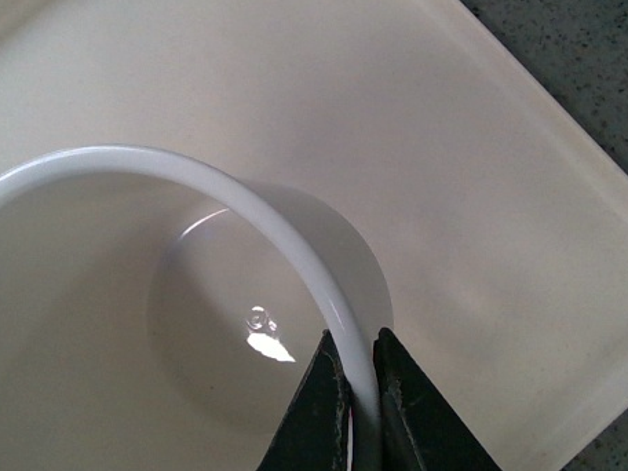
Need the closer of point <561, 422> and point <194, 185> to the camera. Format: JSON Answer: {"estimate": "point <194, 185>"}
Calculate the distance from point <298, 50> to point <448, 174>. Answer in cm. A rough figure will do. Format: JSON Answer: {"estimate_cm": 9}
Distance from point <54, 99> to point <194, 185>, in cm? A rough figure will do. Format: JSON Answer: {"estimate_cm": 19}
Determine the distance from point <561, 422> to point <186, 292>. Answer in cm. A rough figure will do. Format: JSON Answer: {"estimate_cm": 16}
How far is point <186, 292> from where the picture was taken, in cm? A rough figure will do. Format: JSON Answer: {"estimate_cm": 18}
Please report the distance between the lens and point <54, 99>. Answer in cm. A rough figure will do. Format: JSON Answer: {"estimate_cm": 24}
How far is point <298, 50> from me, looking through this camera, in cm? A rough figure will do. Format: JSON Answer: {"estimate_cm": 24}
